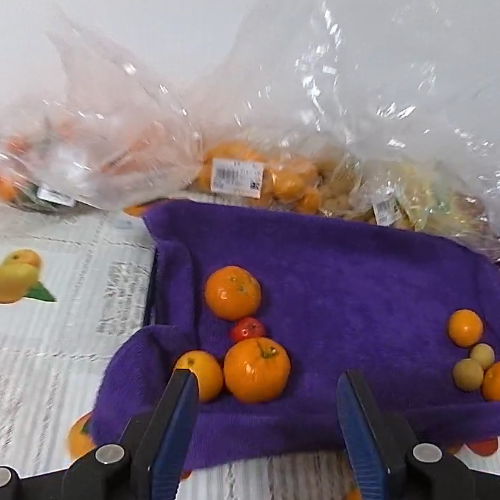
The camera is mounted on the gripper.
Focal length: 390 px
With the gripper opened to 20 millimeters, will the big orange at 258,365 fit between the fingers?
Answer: no
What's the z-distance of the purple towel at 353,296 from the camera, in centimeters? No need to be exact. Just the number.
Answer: 35
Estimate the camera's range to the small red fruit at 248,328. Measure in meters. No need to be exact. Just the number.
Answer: 0.28
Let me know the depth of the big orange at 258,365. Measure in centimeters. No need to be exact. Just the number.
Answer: 24
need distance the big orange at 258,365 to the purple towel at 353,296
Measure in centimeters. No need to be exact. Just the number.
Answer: 14
